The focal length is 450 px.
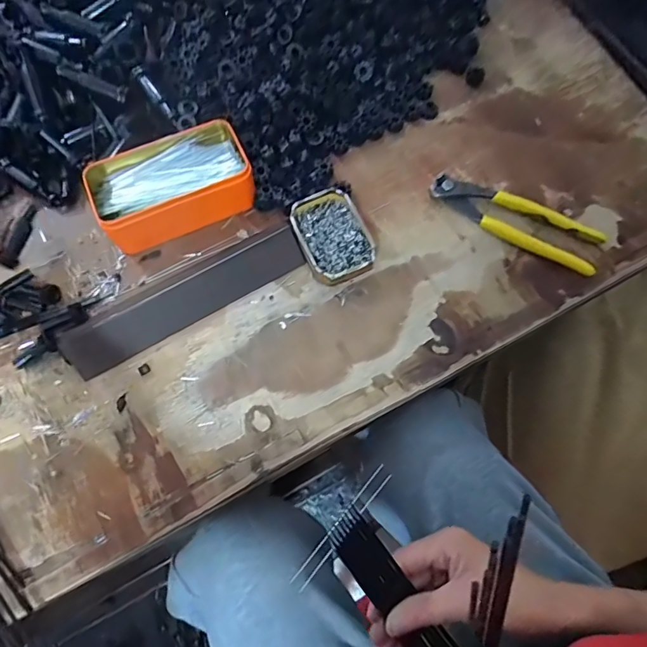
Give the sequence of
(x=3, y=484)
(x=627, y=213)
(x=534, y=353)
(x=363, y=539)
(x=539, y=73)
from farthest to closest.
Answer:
(x=534, y=353)
(x=539, y=73)
(x=627, y=213)
(x=3, y=484)
(x=363, y=539)

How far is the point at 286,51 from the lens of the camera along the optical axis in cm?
45.6

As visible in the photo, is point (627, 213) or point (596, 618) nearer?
point (596, 618)

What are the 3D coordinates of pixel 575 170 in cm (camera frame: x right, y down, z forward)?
(24.6, -14.9, 43.5)

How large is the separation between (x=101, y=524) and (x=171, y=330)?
0.531ft

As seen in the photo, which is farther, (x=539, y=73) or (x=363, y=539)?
(x=539, y=73)

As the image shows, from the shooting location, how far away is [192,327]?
0.40 meters

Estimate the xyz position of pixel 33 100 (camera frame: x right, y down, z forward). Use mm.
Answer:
(-279, -215, 429)

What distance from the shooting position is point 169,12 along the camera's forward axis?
0.48 m

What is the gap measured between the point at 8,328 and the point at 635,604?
0.55 m

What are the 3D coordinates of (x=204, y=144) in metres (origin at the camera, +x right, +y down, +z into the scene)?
(-0.114, -0.172, 0.428)

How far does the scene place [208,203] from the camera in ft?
1.36

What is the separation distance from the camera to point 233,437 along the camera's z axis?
14.41 inches

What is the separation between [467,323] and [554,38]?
31.9 centimetres

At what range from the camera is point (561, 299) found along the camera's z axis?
39.9 cm

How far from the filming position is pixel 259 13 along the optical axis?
17.88 inches

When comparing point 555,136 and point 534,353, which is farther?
point 534,353

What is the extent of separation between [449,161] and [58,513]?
1.532 ft

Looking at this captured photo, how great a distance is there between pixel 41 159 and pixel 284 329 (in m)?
0.30

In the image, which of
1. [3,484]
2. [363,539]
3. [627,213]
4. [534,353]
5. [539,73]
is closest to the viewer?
[363,539]

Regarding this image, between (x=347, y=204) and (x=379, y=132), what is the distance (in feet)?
0.33

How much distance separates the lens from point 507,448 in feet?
2.55

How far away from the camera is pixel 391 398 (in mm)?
376
